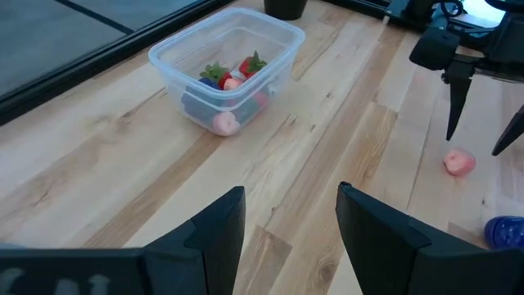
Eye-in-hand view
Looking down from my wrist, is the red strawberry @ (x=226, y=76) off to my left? yep
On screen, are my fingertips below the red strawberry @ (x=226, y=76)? Yep.
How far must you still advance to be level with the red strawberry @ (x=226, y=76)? Along the gripper's pointing direction, the red strawberry @ (x=226, y=76) lies ahead of the fingertips by 28.0 cm.
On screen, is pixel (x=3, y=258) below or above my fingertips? Pixel (x=3, y=258) appears below the fingertips in the picture.
